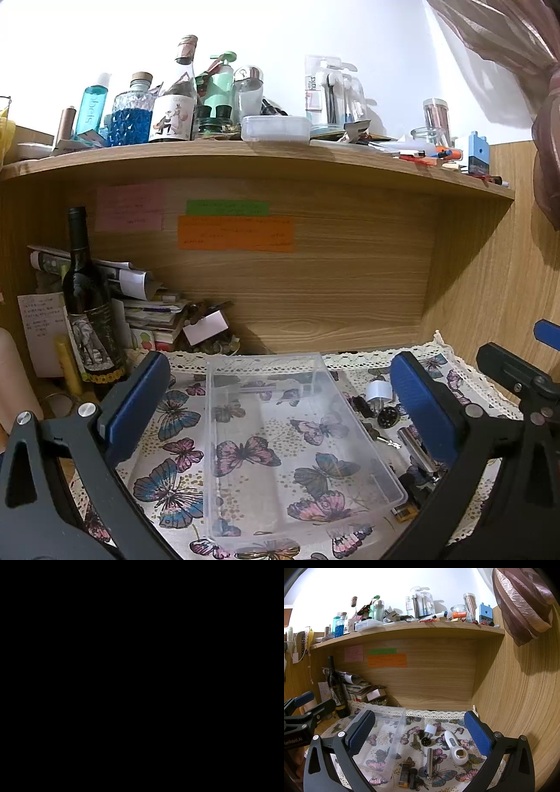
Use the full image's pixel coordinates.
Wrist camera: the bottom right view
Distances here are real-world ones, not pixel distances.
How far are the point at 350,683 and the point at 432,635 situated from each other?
0.444m

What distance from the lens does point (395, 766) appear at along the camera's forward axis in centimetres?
21.1

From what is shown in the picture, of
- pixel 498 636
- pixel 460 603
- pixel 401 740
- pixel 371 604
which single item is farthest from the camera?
pixel 460 603

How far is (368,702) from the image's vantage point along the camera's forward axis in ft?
1.505

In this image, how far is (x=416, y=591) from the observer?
33.1 centimetres

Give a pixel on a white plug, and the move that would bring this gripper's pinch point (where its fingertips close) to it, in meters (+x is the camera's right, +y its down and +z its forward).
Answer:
[430,730], offset (0.035, 0.124, 0.192)

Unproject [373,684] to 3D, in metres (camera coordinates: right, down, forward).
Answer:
(-0.244, 0.013, 0.528)

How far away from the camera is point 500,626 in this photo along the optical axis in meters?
0.207

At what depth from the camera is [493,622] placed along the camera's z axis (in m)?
0.238

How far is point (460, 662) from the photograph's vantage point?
1.442 feet

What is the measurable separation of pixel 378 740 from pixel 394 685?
0.914 ft

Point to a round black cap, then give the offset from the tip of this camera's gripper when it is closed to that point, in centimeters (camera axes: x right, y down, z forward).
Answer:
[426,741], offset (2.0, 14.9, 16.8)

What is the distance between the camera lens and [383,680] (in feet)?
1.691

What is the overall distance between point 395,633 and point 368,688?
1.085ft

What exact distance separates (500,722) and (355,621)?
568 millimetres

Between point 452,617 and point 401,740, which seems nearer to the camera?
point 452,617

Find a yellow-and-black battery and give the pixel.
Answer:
(404, 774)

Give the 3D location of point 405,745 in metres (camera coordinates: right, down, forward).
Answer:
(-0.044, 0.199, 0.290)

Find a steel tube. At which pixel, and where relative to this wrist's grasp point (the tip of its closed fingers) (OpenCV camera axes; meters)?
[430,762], offset (0.027, 0.178, 0.093)

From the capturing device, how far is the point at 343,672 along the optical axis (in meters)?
0.386

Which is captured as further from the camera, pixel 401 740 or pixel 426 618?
pixel 401 740
